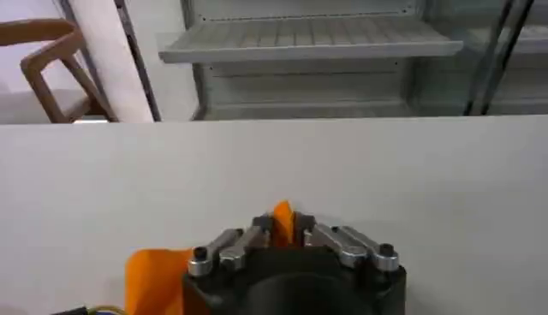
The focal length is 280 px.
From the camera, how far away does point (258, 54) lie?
0.844 metres

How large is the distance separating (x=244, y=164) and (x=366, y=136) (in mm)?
141

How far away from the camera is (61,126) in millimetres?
378

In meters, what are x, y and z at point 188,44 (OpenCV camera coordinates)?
(-0.286, -0.384, 0.911)

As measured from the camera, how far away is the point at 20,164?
30.9 cm

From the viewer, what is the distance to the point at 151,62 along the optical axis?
875 mm

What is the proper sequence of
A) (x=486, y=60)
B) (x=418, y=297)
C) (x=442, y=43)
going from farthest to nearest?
(x=442, y=43)
(x=486, y=60)
(x=418, y=297)

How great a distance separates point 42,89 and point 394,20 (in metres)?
1.283

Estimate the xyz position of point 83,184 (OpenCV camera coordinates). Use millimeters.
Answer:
(-191, 21, 276)

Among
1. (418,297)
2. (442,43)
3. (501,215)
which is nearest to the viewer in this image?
(418,297)

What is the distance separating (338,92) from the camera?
4.060 ft

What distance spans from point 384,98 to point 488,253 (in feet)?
3.771

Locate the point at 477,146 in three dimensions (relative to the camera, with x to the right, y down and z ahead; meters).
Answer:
(0.210, -0.017, 0.295)

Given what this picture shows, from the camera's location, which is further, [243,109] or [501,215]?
[243,109]

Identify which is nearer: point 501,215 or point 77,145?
point 501,215

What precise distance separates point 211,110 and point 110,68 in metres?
0.696

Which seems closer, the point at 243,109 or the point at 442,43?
the point at 442,43

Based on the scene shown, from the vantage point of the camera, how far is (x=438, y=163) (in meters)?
0.276

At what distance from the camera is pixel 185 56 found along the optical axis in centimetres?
85.9

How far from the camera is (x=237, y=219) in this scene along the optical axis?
0.230 m

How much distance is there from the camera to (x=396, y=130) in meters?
0.327

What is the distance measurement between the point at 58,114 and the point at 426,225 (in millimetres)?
1235

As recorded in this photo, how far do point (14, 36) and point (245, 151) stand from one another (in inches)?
62.64
